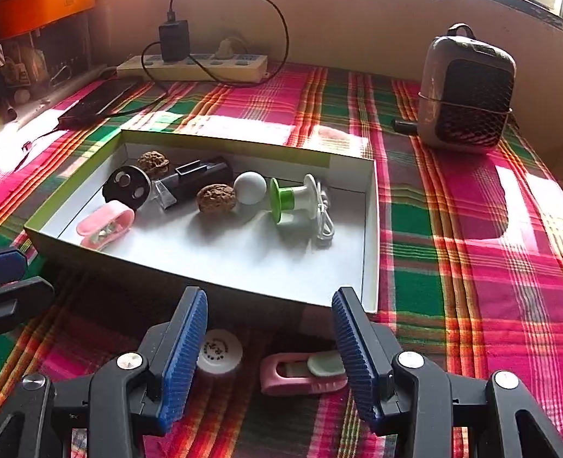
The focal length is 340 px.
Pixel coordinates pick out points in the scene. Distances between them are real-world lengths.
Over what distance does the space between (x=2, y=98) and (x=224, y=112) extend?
0.462 metres

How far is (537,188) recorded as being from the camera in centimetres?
32.3

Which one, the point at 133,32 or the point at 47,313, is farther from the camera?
the point at 133,32

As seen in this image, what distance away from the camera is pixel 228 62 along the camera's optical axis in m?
0.479

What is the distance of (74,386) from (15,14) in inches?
24.02

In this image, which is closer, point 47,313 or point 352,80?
point 47,313

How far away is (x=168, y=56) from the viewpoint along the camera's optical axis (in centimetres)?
48.4

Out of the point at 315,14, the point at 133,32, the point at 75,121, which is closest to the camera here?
the point at 75,121

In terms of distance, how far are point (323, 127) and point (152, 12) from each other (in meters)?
0.449

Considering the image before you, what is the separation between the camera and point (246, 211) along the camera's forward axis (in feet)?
0.873

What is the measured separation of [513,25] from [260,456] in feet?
2.266

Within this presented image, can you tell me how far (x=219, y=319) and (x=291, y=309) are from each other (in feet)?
0.163

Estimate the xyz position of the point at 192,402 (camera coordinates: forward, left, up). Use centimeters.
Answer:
(16.0, 4.7, -9.5)

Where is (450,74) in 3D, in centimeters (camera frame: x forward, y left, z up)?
(29.2, -17.9, 15.8)

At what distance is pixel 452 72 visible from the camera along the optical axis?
290 mm

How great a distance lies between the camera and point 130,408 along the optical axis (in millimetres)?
64

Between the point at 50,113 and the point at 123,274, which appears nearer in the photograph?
the point at 123,274

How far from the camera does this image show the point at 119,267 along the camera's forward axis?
0.185 metres

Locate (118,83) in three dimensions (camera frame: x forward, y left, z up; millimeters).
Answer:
(460, 262, 235)

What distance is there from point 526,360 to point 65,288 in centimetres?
33.0

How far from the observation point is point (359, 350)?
87 millimetres

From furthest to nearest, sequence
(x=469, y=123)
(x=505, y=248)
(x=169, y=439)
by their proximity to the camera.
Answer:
(x=469, y=123) > (x=505, y=248) > (x=169, y=439)

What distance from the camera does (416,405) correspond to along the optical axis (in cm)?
6.4
